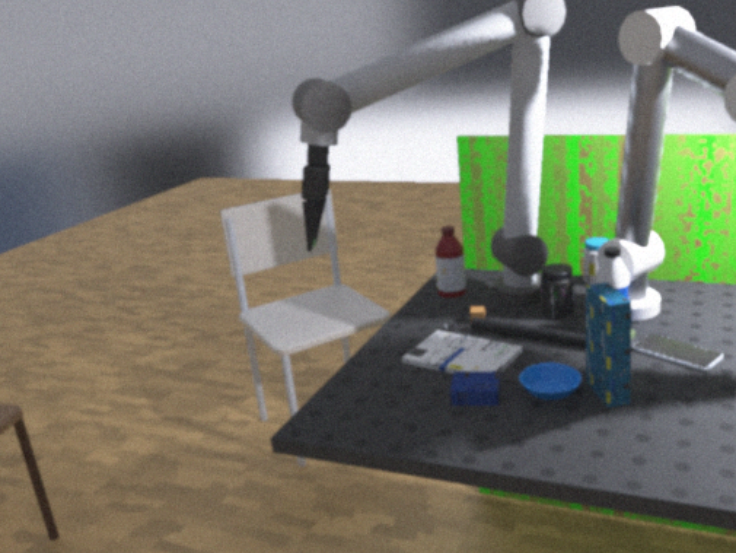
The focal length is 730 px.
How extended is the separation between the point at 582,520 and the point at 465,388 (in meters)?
1.179

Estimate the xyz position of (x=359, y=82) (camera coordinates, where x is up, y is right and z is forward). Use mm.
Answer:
(356, -15, 1343)

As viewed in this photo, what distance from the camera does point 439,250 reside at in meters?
1.624

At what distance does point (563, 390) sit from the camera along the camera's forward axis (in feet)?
3.964

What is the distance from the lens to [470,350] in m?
1.371

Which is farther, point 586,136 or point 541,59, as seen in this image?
point 586,136

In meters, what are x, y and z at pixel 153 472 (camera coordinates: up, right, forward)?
(-0.689, -0.749, 2.672)

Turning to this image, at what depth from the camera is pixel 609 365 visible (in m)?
1.121

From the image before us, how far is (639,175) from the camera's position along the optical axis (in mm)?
1332

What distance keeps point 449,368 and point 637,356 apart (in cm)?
34.5

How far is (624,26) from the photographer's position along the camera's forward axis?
4.091ft

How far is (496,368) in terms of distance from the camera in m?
1.295

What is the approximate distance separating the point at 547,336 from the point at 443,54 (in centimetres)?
57.0

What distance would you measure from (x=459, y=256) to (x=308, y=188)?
0.418 m

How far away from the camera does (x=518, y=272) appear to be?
1.537 meters
